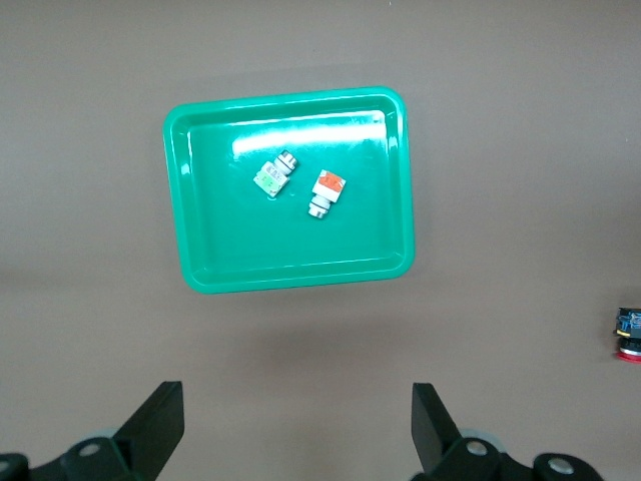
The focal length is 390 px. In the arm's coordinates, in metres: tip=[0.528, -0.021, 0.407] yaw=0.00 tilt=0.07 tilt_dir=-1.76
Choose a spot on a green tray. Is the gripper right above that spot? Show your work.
Green tray: at (245, 239)
Where the gripper would land: (320, 243)
Offset right in the image ≈ -0.110 m
Offset up in the image ≈ 0.007 m
Image right, in the arm's axes = (cos(yaw), sin(yaw)) = (cos(0.00), sin(0.00)) = (1.000, 0.000)
Image up, in the arm's axes = (-sin(yaw), cos(yaw)) = (0.000, 1.000)
Move = offset right · image right + offset up · image up = -0.110 · (1.000, 0.000) + 0.007 · (0.000, 1.000) = (-0.110, 0.007) m
Goal = tip + move = (0.528, -0.021) + (-0.110, 0.007) = (0.418, -0.014) m
Length of the move = √((-0.110)² + 0.007²) = 0.110 m
Lined up (within 0.02 m)? 0.110 ≥ 0.02, so no
